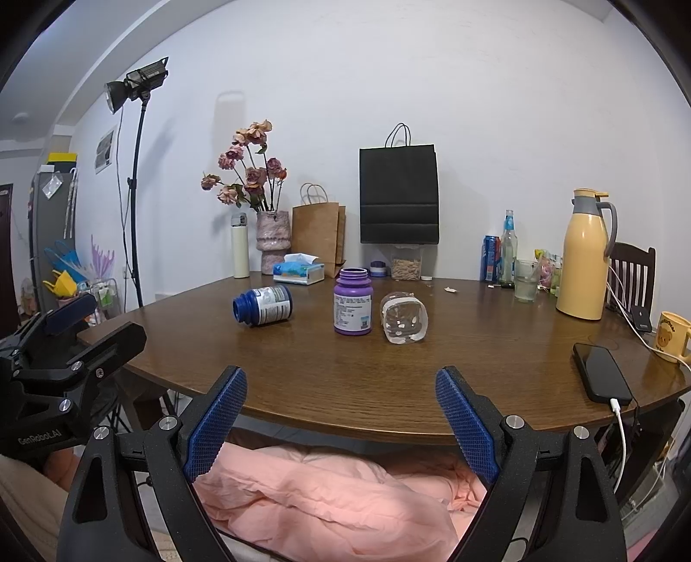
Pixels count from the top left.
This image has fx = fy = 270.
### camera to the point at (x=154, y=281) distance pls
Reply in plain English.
Relative to the camera, the point at (x=154, y=281) sits at a depth of 128.7 cm.

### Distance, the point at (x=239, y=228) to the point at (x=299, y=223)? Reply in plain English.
The estimated distance from the point at (x=299, y=223) to the point at (x=239, y=228) is 22.3 cm.

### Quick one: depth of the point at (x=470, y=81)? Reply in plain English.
The point at (x=470, y=81) lies at roughly 69.4 cm from the camera.

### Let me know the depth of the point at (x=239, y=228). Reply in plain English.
The distance from the camera to the point at (x=239, y=228) is 86.7 cm.

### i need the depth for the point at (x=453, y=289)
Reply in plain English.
The photo places the point at (x=453, y=289) at a depth of 72.0 cm.

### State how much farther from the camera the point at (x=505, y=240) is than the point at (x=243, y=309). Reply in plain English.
The depth of the point at (x=505, y=240) minus the depth of the point at (x=243, y=309) comes out to 37.0 cm.

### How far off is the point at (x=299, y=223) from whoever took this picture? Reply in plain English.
The estimated depth of the point at (x=299, y=223) from the camera is 95.3 cm.

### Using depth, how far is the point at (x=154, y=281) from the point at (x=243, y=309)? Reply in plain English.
The vector from the point at (x=154, y=281) to the point at (x=243, y=309) has a length of 128.8 cm.

